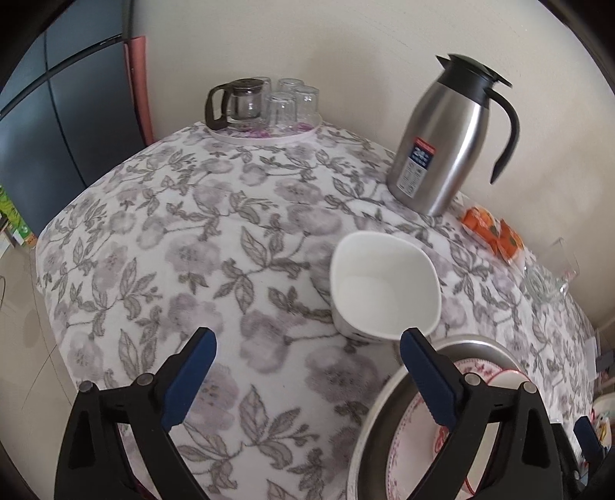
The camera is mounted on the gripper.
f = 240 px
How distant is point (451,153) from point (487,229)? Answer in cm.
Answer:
Best guess: 15.2 cm.
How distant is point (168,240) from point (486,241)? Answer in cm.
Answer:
Best guess: 49.7 cm.
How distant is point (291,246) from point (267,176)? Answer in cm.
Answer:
Best guess: 14.9 cm.
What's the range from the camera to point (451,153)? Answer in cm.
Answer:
26.4 cm from the camera.
